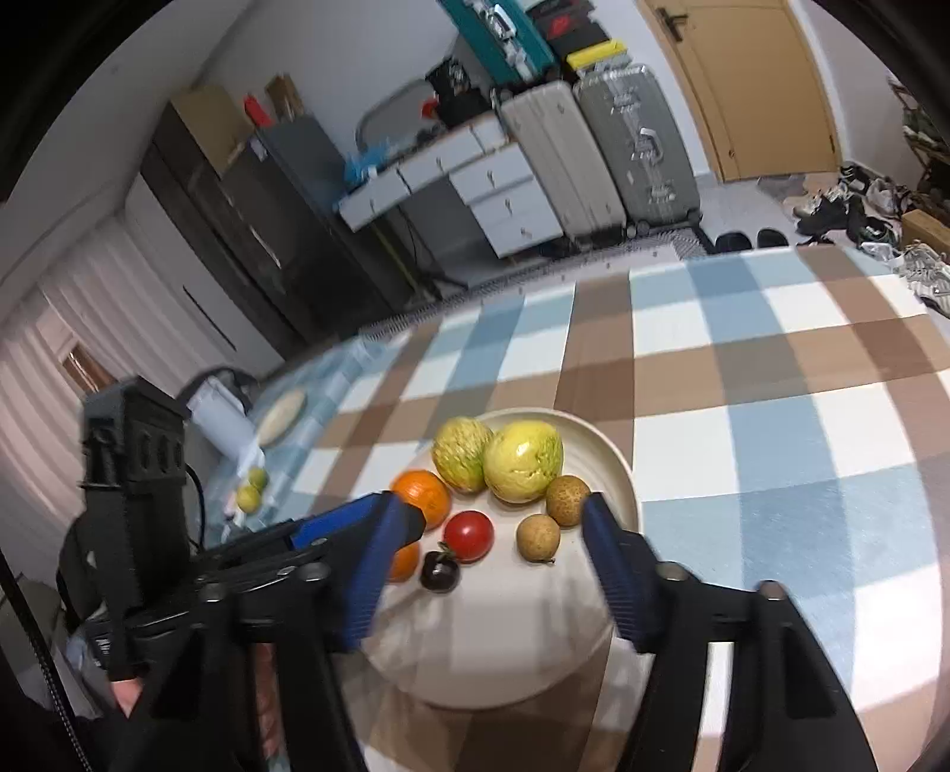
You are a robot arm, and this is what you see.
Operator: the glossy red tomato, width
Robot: The glossy red tomato: about 31 millimeters.
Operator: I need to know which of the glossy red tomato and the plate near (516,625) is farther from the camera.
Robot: The glossy red tomato sits farther back.
